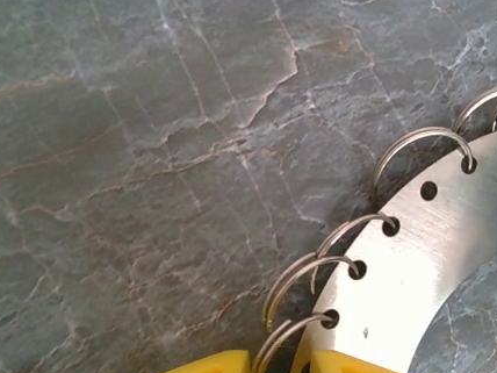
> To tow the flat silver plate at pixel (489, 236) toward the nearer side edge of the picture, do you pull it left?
No
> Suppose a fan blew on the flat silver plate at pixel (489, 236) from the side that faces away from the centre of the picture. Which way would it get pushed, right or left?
Left
